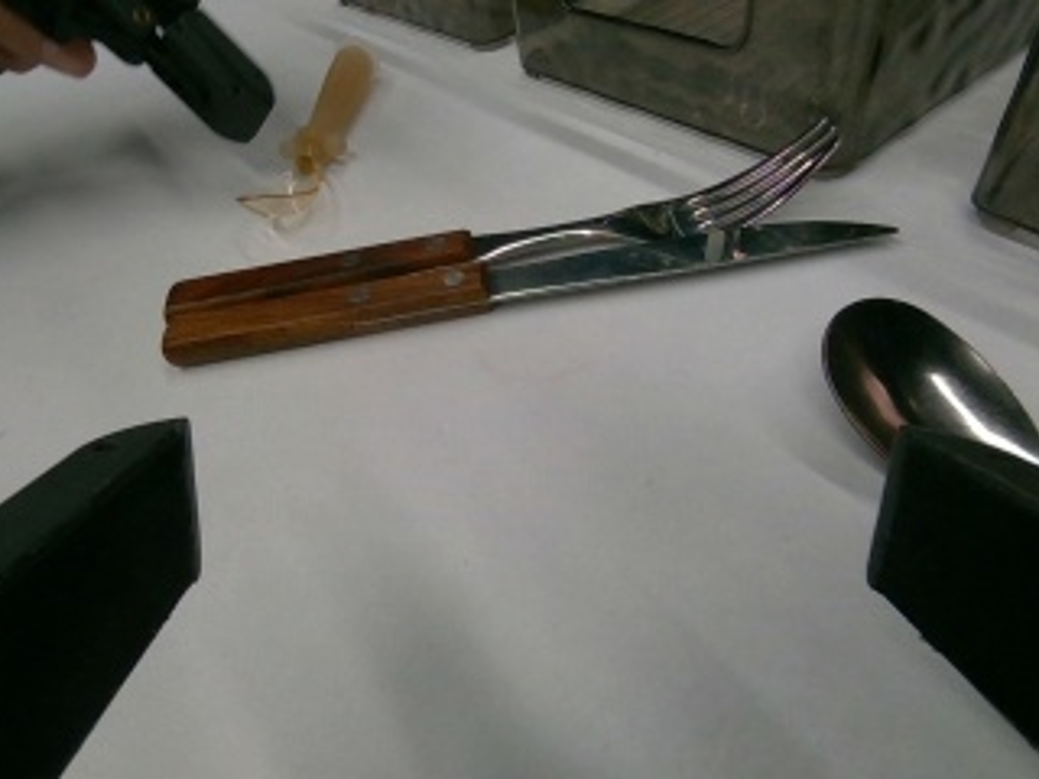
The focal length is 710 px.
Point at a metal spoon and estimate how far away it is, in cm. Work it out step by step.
Pixel: (907, 374)
Edges: (883, 454), (979, 358)
Apparent size = √((979 - 883)² + (454 - 358)²) = 136 px
Physical size ≈ 2.8 cm
Distance = focal length · physical size / apparent size = 710 · 2.8 / 136 = 14.6 cm
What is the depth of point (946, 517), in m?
0.078
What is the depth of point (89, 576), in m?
0.066
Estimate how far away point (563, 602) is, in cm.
13.8
